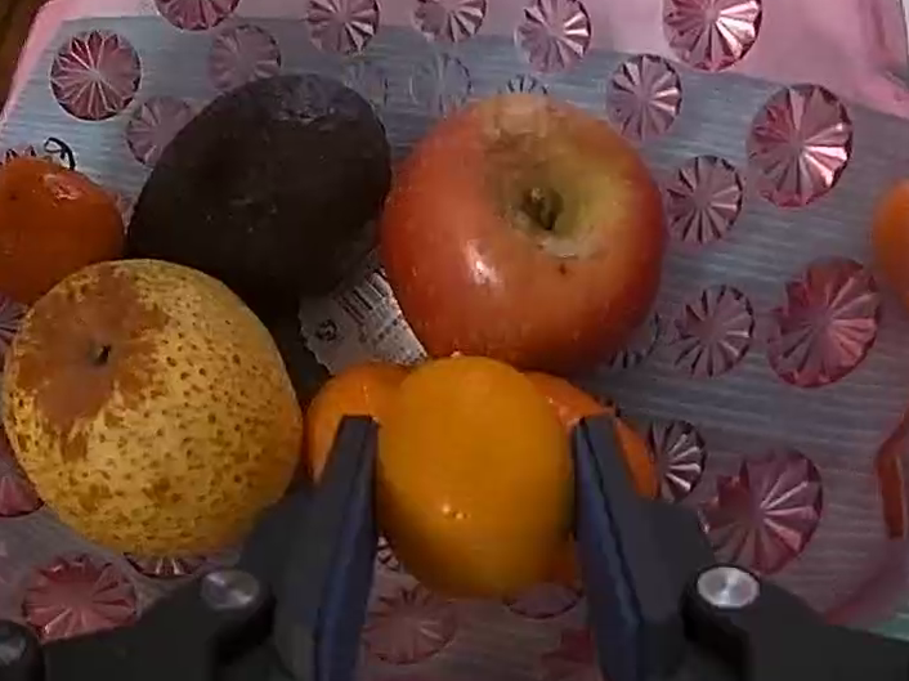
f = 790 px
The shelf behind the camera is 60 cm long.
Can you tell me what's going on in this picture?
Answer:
A two-jawed gripper has a small orange citrus fruit between its jaws, above a patterned tray of assorted fruit.
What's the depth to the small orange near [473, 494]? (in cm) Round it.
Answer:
Estimated at 10 cm.
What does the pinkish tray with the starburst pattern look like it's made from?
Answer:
Clear pinkish plastic
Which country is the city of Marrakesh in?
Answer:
Marrakesh is in Morocco.
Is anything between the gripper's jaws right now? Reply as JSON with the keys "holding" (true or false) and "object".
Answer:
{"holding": true, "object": "small orange citrus fruit"}
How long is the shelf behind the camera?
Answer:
60 cm
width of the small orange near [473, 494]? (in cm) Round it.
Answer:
Just about 3 cm.
